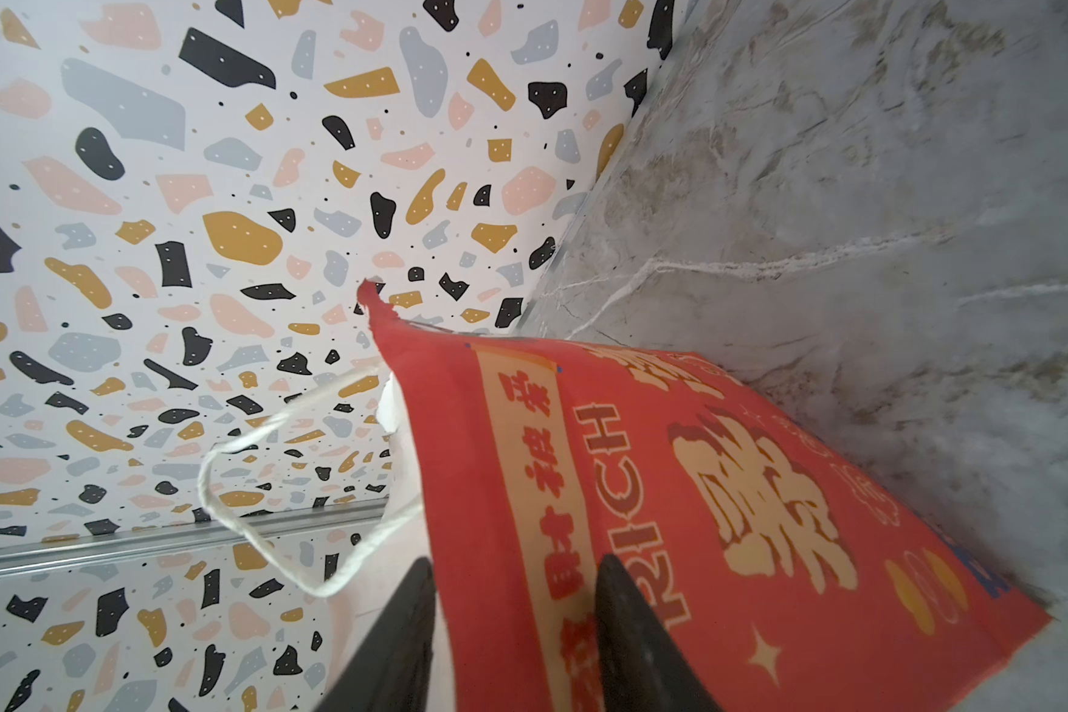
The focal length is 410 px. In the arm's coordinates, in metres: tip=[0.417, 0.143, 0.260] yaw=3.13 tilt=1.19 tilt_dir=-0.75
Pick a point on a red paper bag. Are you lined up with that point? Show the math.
Red paper bag: pixel (781, 551)
Where the gripper would land if it went straight down: (922, 496)
Error right in the image ≈ 0.017 m, ignoring height (the point only appears left of the landing spot because of the viewpoint)
Error up in the image ≈ -0.001 m
Image right, in the arm's axes = (cos(yaw), sin(yaw)) = (cos(3.13), sin(3.13)) = (-1.000, 0.012)
Image up, in the arm's axes = (-sin(yaw), cos(yaw)) = (-0.012, -1.000)
Move = error right · image right + error up · image up = 0.017 · (-1.000, 0.012) + (-0.001) · (-0.012, -1.000) = (-0.017, 0.001) m
Target = tip + move = (0.417, 0.143) + (-0.017, 0.001) = (0.400, 0.144) m
Length of the move = √((-0.017)² + 0.001²) = 0.017 m
Lined up (within 0.02 m)? 0.017 < 0.02, so yes
